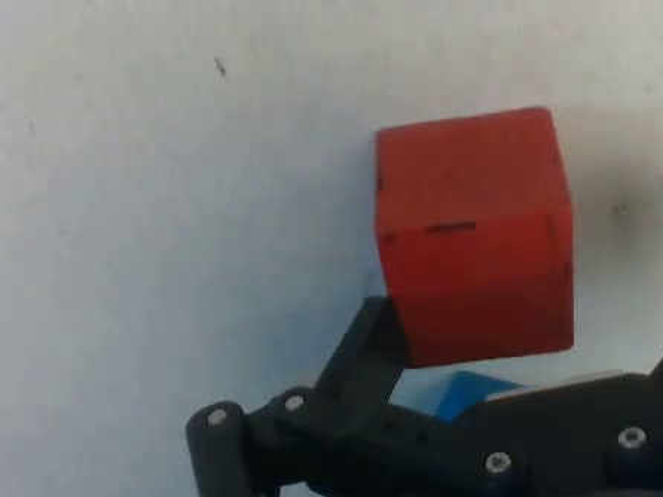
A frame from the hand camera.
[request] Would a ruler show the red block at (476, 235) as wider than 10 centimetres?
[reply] No.
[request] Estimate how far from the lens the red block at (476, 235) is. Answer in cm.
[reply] Around 21.3 centimetres.
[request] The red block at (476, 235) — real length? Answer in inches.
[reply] Around 2.7 inches.
